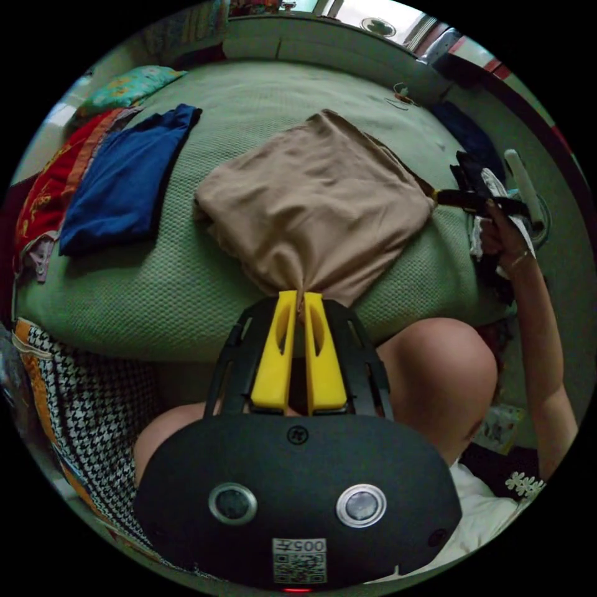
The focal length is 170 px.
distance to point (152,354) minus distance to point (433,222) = -7.9 centimeters
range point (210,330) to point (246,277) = 9.2 centimeters
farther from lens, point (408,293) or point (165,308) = point (408,293)
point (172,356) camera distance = 23.7 centimeters
